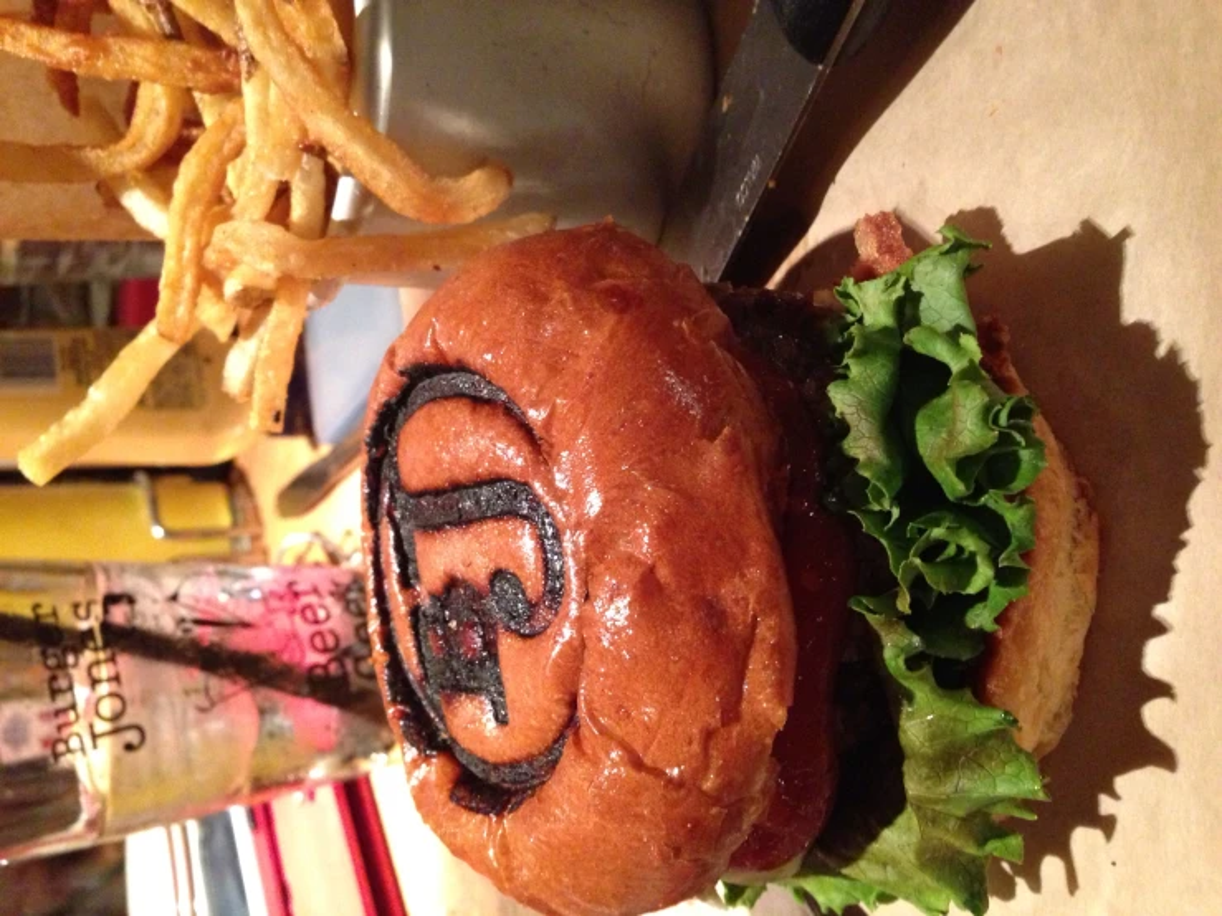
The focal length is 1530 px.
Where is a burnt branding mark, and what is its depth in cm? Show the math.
Pixel: (463, 604)
Edge pixels: (424, 366), (486, 812)
Size in pixels = √((486 - 424)² + (812 - 366)²) = 450 px
True size ≈ 8.0 cm
Depth = focal length · true size / size in pixels = 1530 · 8.0 / 450 = 27.2 cm
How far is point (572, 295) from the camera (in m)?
0.248
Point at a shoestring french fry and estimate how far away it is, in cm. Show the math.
Pixel: (359, 250)
Edge pixels: (204, 257), (551, 224)
Size in pixels = √((551 - 204)² + (257 - 224)²) = 349 px
True size ≈ 6.7 cm
Depth = focal length · true size / size in pixels = 1530 · 6.7 / 349 = 29.4 cm
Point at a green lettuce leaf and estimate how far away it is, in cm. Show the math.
Pixel: (935, 599)
Edge pixels: (920, 906), (949, 227)
Size in pixels = √((949 - 920)² + (906 - 227)²) = 680 px
True size ≈ 10.7 cm
Depth = focal length · true size / size in pixels = 1530 · 10.7 / 680 = 24.1 cm
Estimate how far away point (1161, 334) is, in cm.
24.4
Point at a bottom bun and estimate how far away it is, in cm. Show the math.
Pixel: (1050, 596)
Edge pixels: (1004, 328), (1044, 751)
Size in pixels = √((1044 - 1004)² + (751 - 328)²) = 425 px
True size ≈ 6.9 cm
Depth = focal length · true size / size in pixels = 1530 · 6.9 / 425 = 24.8 cm
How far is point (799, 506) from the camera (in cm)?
24.6
